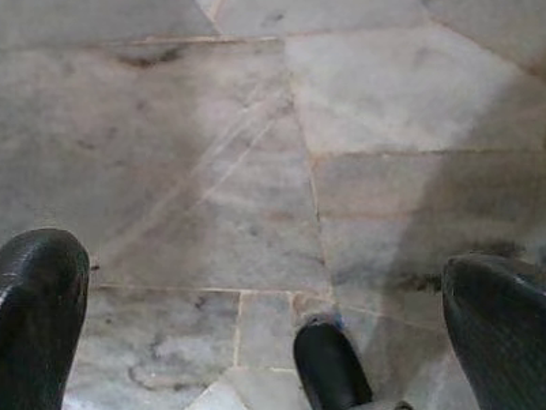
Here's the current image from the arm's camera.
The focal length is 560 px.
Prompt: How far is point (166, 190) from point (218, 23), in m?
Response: About 0.221 m.

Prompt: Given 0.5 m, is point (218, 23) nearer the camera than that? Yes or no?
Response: No.

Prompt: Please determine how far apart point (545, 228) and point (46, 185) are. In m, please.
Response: About 0.605 m.

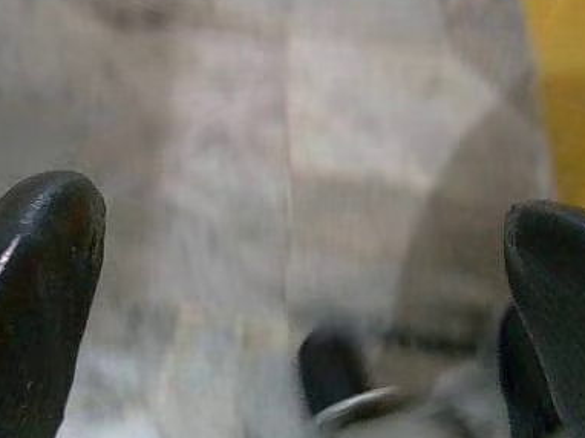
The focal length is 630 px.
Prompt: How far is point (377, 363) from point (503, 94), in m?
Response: About 0.314 m.

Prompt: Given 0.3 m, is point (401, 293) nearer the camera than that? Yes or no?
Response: No.

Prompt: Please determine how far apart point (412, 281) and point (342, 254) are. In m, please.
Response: About 0.077 m.

